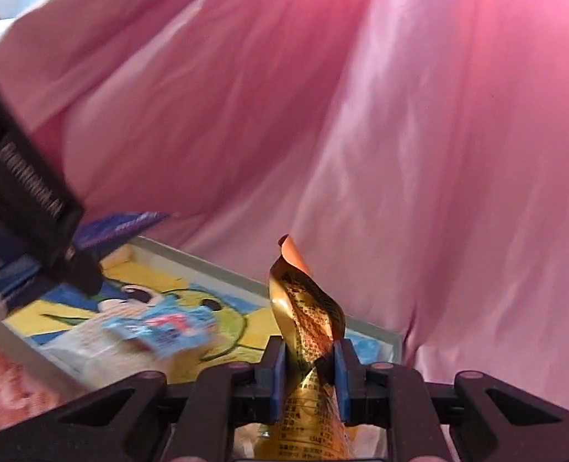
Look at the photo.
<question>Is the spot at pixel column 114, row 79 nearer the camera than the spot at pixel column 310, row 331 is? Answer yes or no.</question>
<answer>No.</answer>
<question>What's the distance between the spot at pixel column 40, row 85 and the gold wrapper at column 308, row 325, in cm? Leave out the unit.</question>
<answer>46.5</answer>
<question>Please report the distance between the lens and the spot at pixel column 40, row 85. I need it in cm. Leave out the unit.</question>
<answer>41.4</answer>
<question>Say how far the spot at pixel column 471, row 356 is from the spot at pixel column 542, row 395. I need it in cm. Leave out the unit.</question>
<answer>9.0</answer>
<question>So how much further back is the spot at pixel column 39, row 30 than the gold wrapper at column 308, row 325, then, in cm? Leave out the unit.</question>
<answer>24.1</answer>
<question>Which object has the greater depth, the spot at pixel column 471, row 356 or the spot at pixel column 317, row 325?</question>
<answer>spot at pixel column 471, row 356</answer>
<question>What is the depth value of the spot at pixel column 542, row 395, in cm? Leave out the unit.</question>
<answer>32.9</answer>
